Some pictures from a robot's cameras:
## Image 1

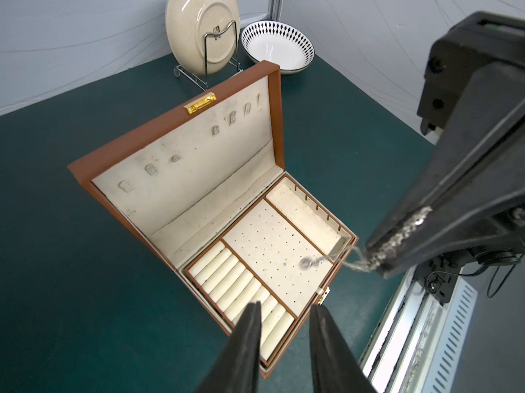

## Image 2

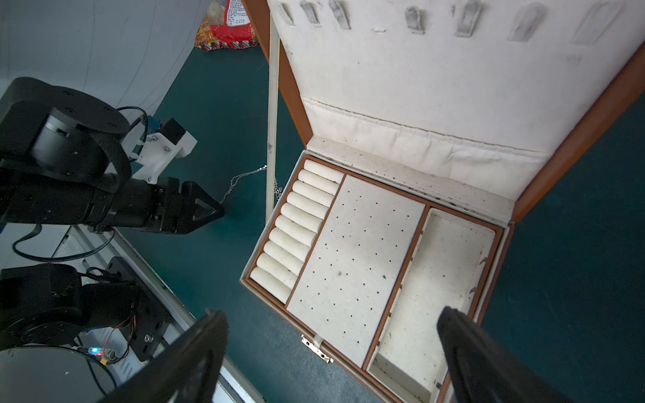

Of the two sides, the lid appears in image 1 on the left.
